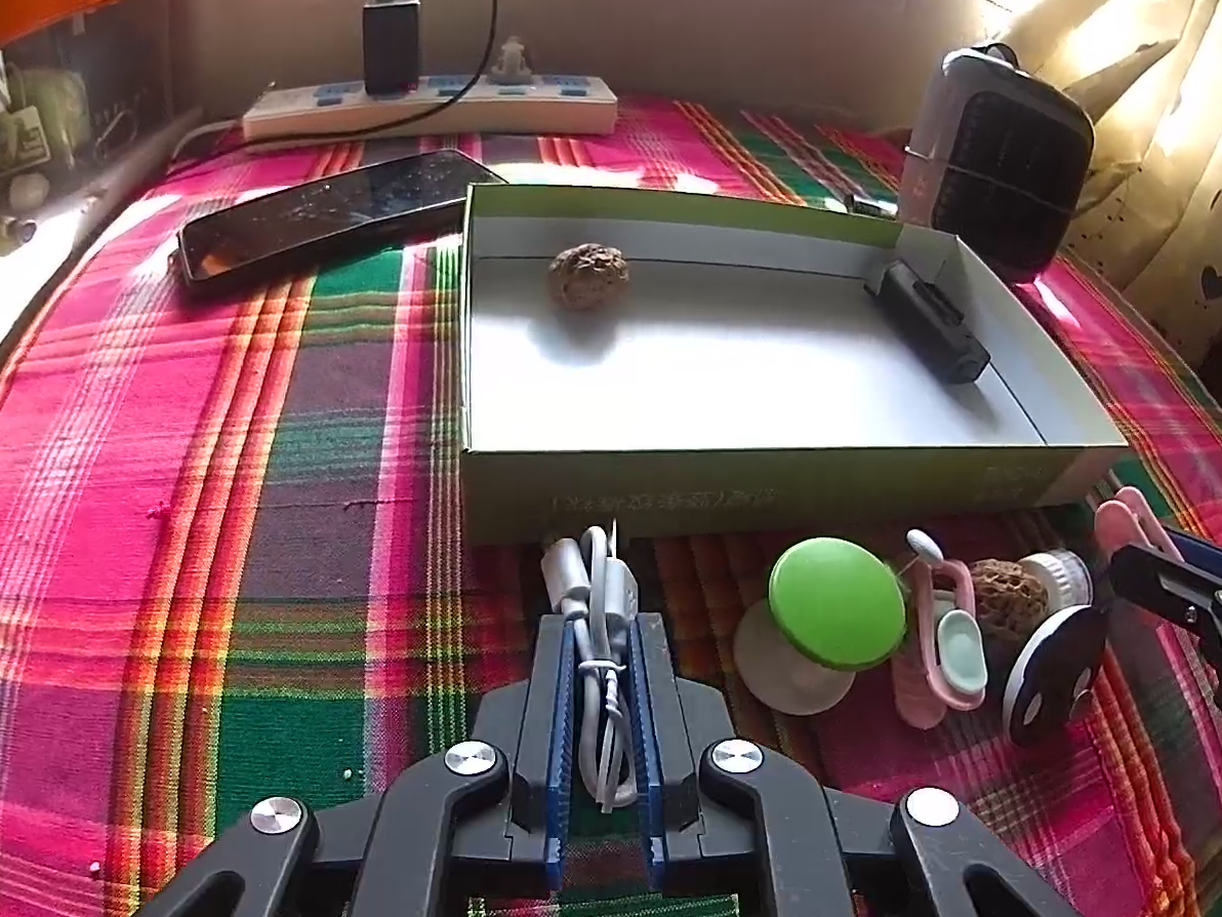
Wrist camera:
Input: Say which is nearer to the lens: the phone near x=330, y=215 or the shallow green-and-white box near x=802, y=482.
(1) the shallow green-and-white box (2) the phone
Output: 1
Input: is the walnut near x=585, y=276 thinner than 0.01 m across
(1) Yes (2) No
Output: 2
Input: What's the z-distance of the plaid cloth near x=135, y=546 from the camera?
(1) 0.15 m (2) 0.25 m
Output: 1
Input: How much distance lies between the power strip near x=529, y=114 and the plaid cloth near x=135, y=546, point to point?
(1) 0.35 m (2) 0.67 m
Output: 1
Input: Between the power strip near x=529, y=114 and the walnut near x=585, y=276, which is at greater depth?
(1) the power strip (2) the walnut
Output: 1
